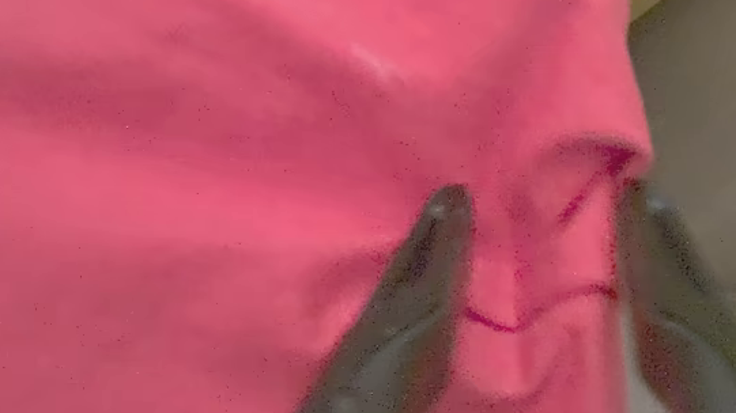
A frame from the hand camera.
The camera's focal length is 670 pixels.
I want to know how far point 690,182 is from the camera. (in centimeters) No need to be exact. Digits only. 52
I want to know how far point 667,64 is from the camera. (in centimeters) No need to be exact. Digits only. 54
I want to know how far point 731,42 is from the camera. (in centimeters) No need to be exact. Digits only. 47
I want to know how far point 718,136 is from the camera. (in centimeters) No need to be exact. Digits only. 49
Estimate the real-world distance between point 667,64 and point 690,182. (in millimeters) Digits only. 109
